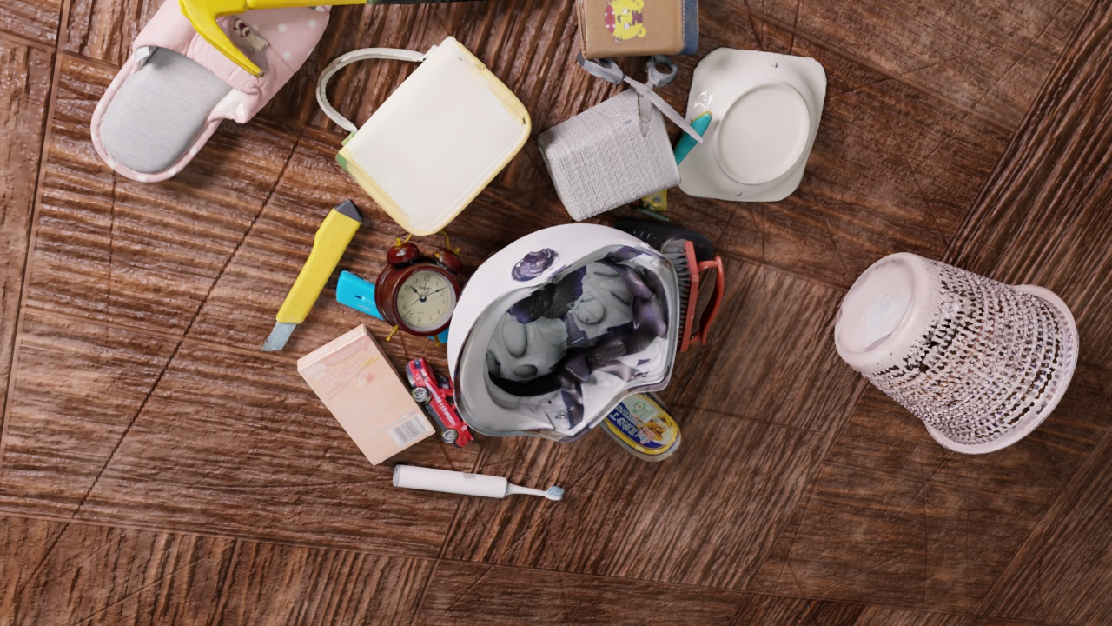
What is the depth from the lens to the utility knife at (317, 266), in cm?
81.7
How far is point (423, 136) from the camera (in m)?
0.727
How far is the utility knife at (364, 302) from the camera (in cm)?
86.1
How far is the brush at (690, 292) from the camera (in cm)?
91.1
